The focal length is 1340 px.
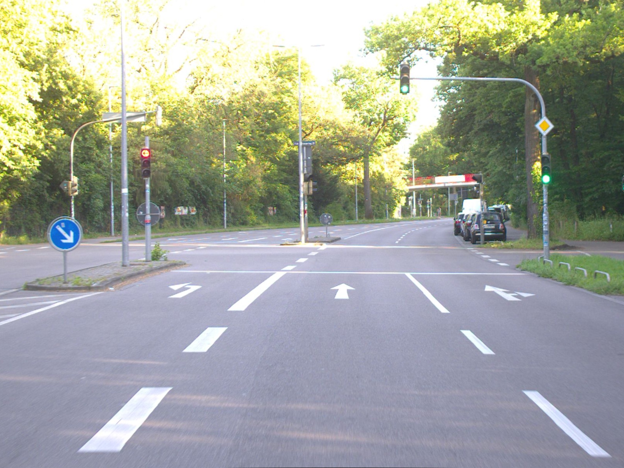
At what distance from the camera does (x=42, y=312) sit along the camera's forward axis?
19742 millimetres

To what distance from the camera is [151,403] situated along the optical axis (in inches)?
421

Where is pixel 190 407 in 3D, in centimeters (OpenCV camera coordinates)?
(-96, 135, 1052)

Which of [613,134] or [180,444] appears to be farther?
[613,134]

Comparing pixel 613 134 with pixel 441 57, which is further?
pixel 613 134

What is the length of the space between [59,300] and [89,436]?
43.8ft

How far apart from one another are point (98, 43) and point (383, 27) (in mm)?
17221

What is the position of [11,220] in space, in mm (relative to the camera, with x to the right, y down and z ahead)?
(-13550, -622, 60470)

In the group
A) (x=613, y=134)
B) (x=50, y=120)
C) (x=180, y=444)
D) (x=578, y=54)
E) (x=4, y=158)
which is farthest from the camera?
(x=613, y=134)

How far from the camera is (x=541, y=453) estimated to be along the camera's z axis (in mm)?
8590

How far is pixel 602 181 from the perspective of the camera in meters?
68.9

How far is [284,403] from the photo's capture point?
10.8m

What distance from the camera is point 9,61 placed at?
5334cm

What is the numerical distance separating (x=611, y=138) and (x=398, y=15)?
1735 cm

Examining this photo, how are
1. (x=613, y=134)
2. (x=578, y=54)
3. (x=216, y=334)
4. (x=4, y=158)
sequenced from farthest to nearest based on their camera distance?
(x=613, y=134) → (x=4, y=158) → (x=578, y=54) → (x=216, y=334)

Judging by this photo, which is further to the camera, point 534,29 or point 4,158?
point 4,158

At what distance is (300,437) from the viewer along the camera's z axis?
917 cm

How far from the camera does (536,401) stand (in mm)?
10937

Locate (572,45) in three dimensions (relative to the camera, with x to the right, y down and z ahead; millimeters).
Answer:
(9725, -6979, 49779)

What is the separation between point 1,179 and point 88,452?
5081cm

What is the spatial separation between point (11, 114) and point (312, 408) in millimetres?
46924

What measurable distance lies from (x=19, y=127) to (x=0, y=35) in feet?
12.7

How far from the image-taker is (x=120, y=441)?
895 cm
